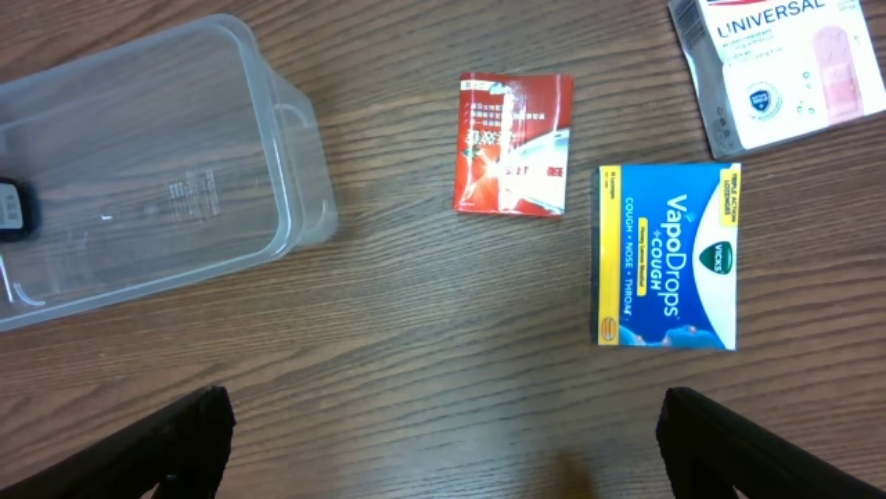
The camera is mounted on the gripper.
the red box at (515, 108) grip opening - 0.068 metres.
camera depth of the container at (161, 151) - 0.352 metres.
